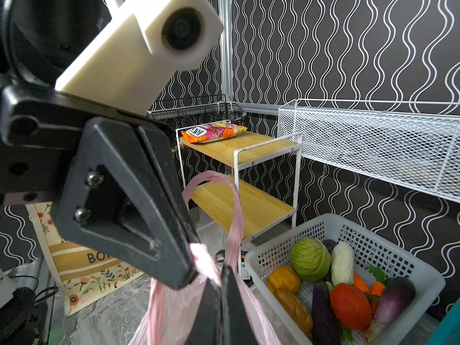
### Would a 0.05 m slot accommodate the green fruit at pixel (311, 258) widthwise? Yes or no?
no

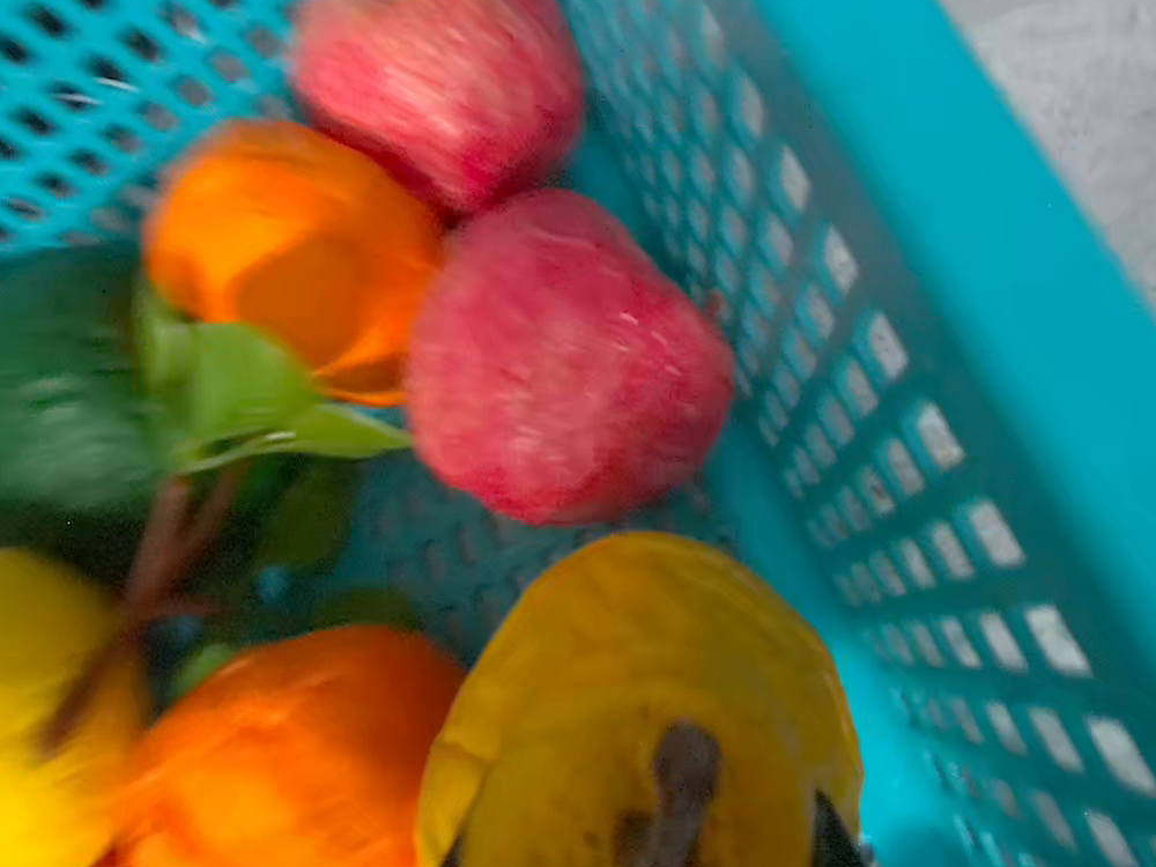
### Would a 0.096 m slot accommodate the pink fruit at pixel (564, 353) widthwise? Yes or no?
yes

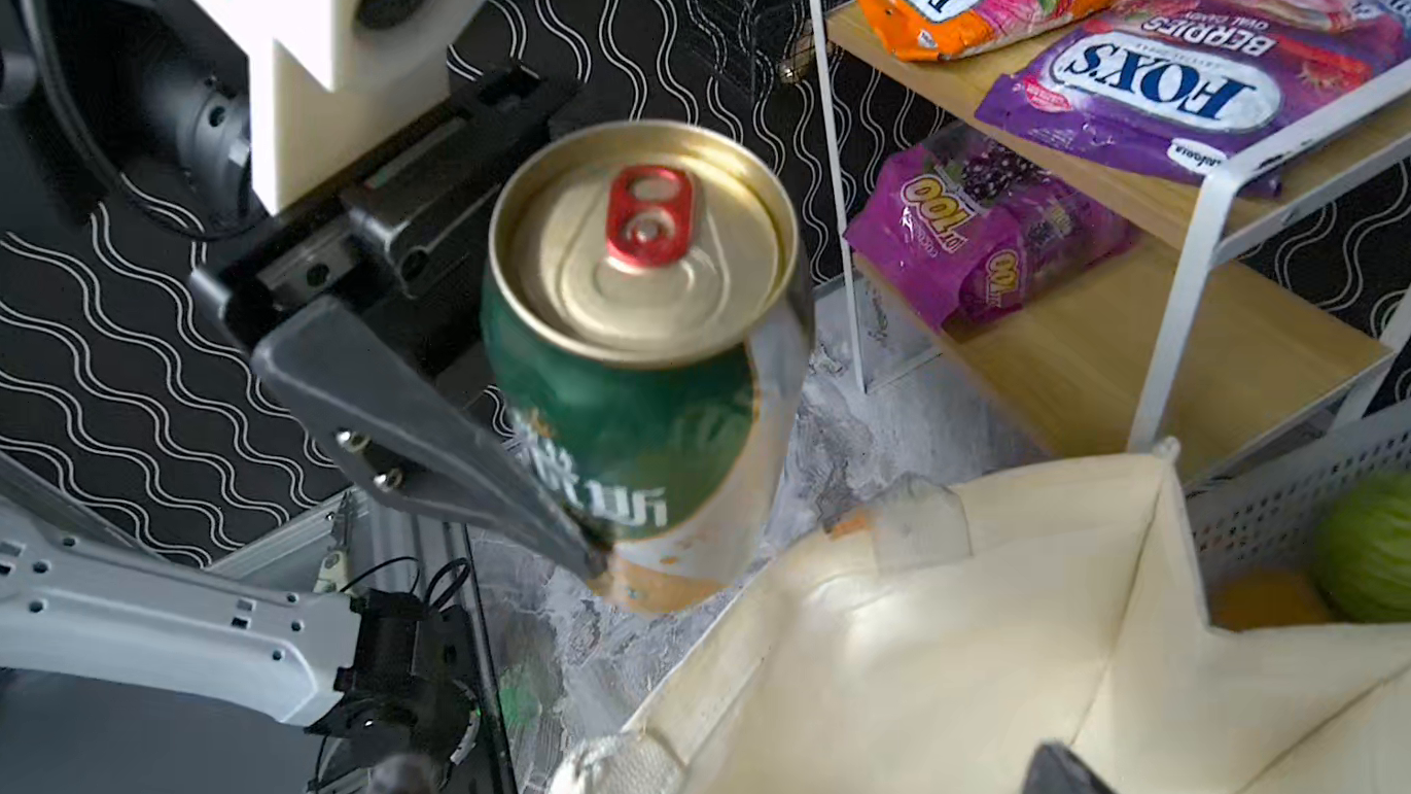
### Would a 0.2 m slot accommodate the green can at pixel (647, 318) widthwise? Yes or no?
yes

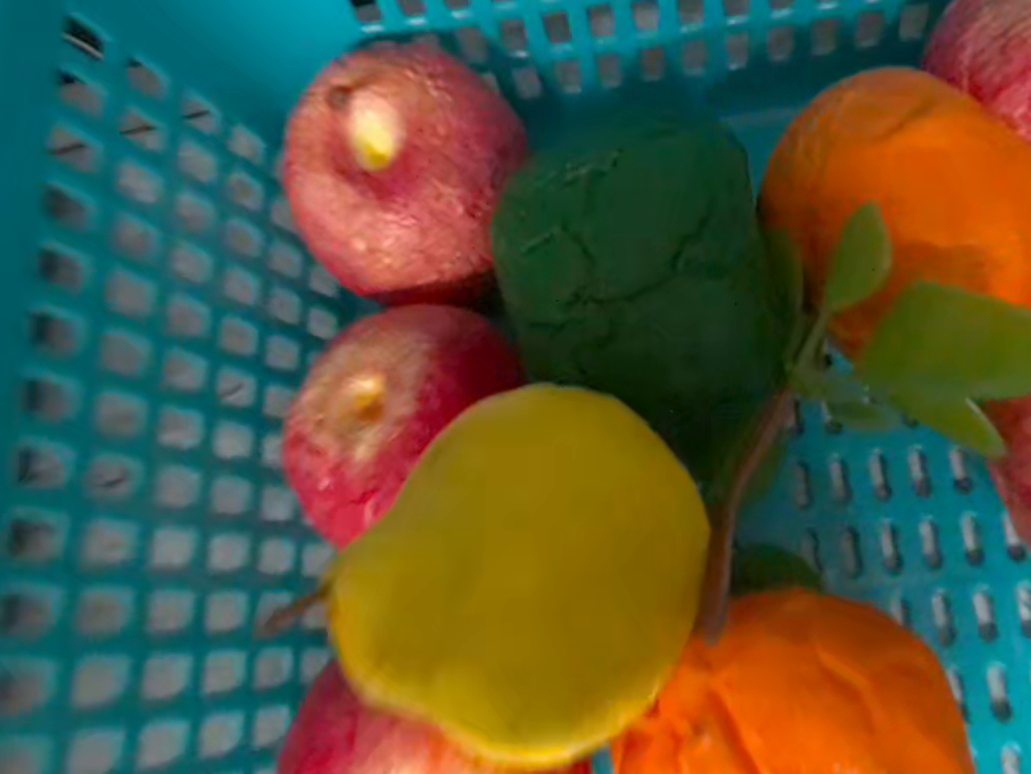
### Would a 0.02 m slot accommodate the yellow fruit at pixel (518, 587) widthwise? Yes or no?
no

